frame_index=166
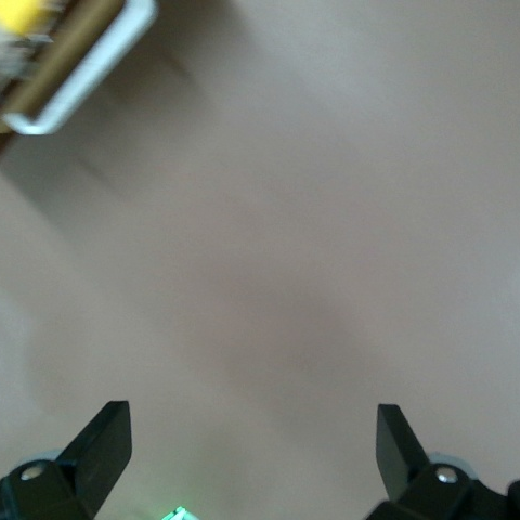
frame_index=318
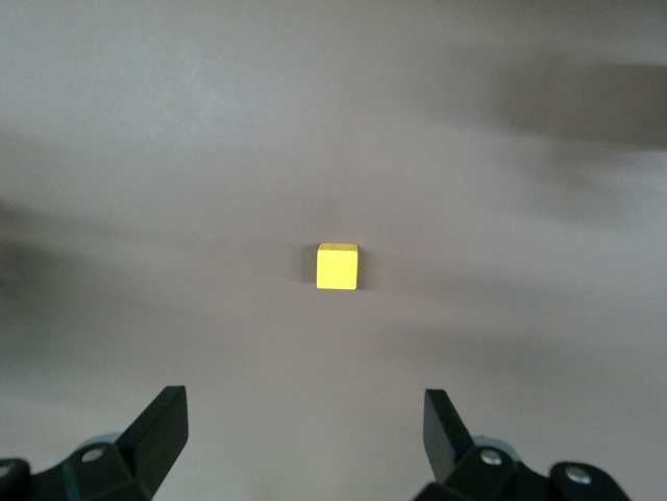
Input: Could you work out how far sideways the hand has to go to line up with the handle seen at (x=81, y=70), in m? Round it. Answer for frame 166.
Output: My estimate is 0.17 m left.
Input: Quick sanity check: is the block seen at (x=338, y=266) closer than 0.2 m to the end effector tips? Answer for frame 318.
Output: no
